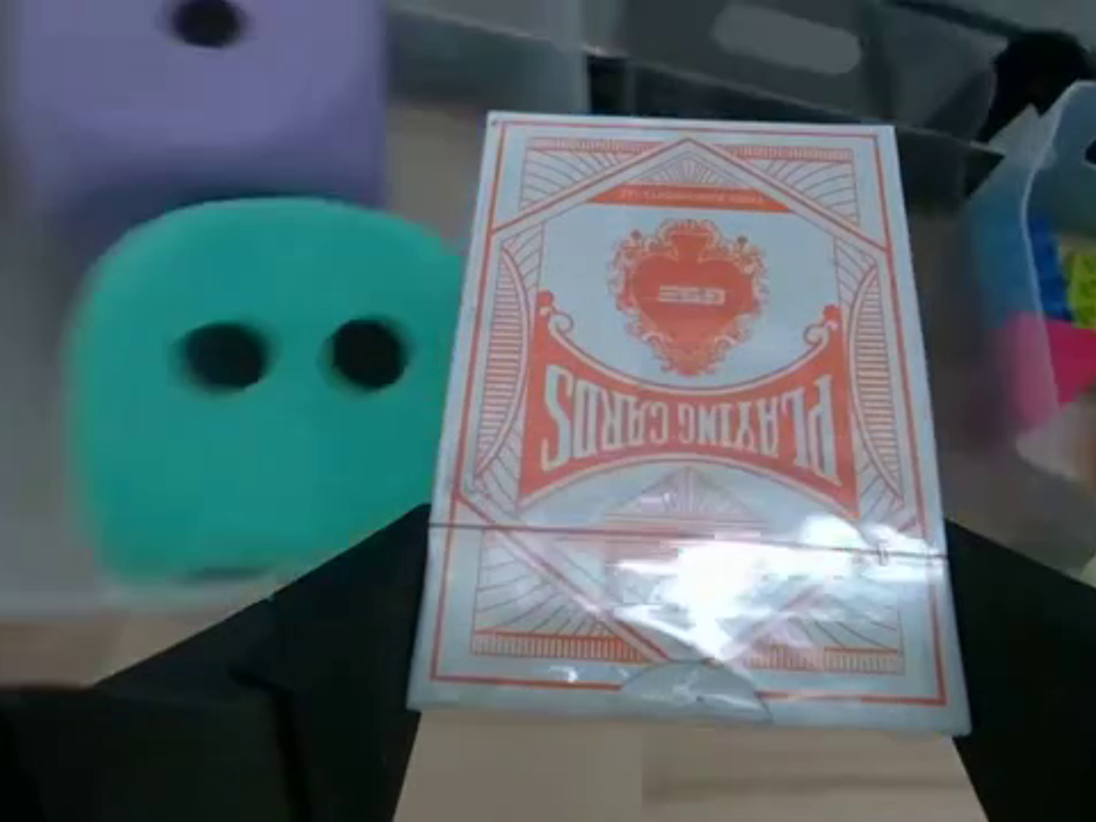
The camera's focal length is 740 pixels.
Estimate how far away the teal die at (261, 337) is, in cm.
15.9
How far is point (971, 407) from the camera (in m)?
0.257
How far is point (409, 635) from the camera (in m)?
0.085
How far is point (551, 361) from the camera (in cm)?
9.9
